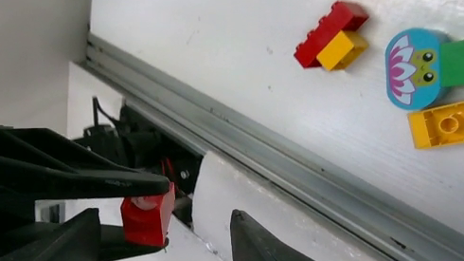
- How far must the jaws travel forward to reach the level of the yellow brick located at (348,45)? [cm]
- 21 centimetres
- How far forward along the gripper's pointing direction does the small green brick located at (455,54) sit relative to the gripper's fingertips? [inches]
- 6 inches
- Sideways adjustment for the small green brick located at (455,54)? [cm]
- Right by 21 centimetres
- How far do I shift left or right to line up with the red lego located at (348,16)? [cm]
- Right by 15 centimetres
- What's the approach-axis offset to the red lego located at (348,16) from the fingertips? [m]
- 0.23 metres
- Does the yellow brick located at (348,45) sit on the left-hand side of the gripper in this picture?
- Nope
